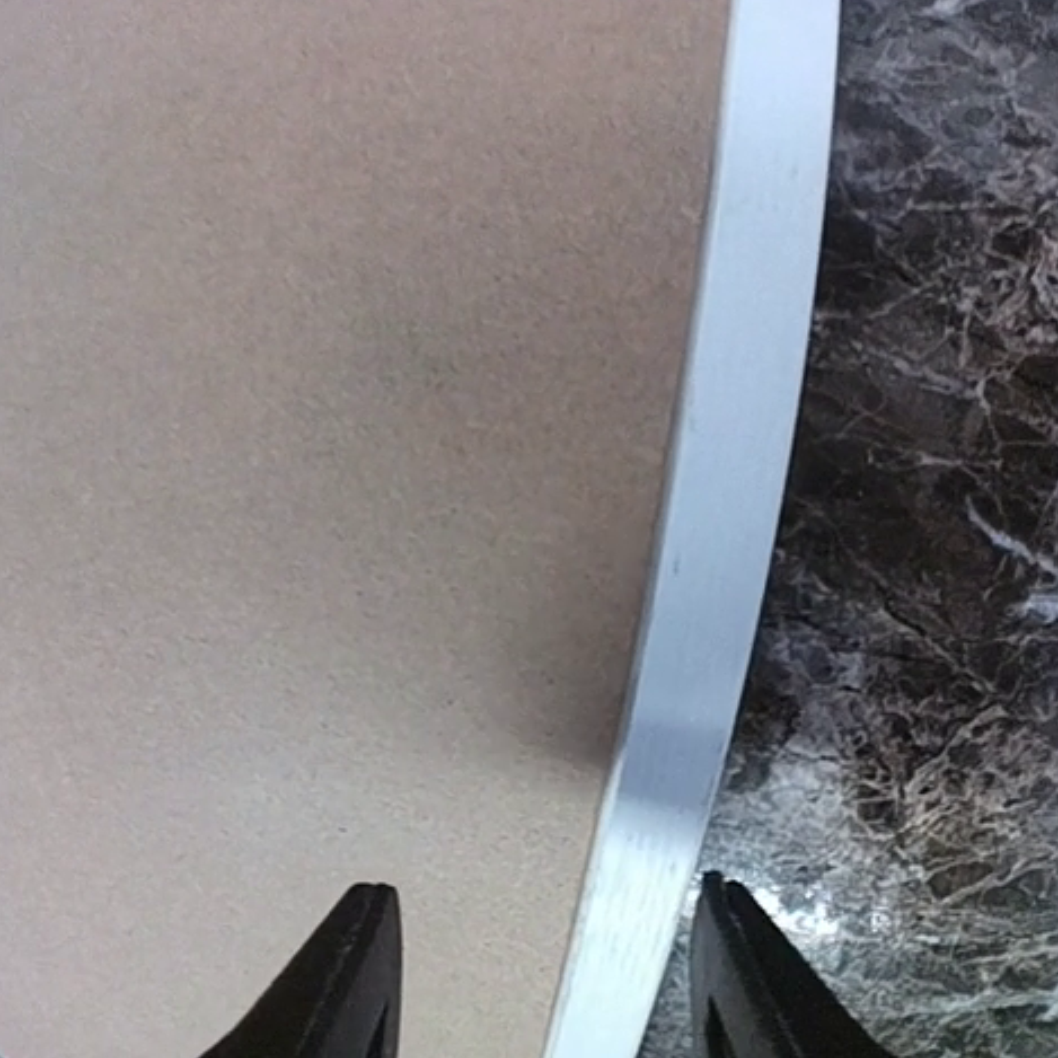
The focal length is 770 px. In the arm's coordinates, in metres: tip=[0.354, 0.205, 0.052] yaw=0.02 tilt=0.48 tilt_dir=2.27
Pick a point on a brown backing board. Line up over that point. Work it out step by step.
Brown backing board: at (265, 321)
Spot straight below the gripper: (603, 824)
Offset right in the image ≈ -0.062 m
Offset up in the image ≈ 0.086 m
Image right, in the arm's axes = (cos(yaw), sin(yaw)) = (cos(0.02), sin(0.02)) = (1.000, 0.020)
Image up, in the arm's axes = (-sin(yaw), cos(yaw)) = (-0.020, 1.000)
Move = offset right * image right + offset up * image up = -0.062 * (1.000, 0.020) + 0.086 * (-0.020, 1.000) = (-0.064, 0.085) m
Goal = tip + move = (0.354, 0.205) + (-0.064, 0.085) = (0.290, 0.290) m
Length of the move = sqrt((-0.064)^2 + 0.085^2) = 0.106 m
Lined up before the move (within 0.02 m)? 0.106 >= 0.02, so no
